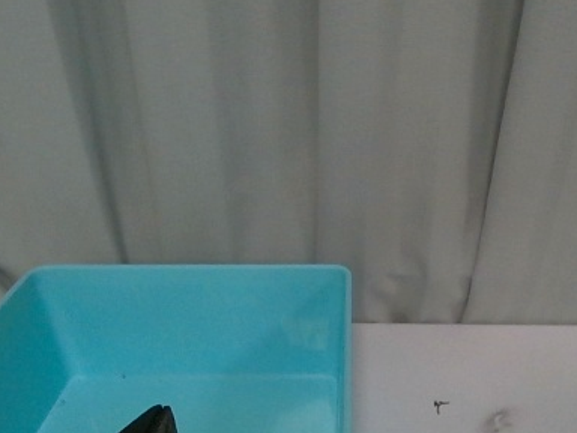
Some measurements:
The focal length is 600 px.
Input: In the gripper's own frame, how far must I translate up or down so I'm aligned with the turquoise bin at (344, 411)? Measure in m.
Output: 0.157 m down
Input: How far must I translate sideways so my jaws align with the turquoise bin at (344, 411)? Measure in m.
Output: 0.014 m left
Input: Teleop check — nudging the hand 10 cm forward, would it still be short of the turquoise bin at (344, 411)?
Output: yes
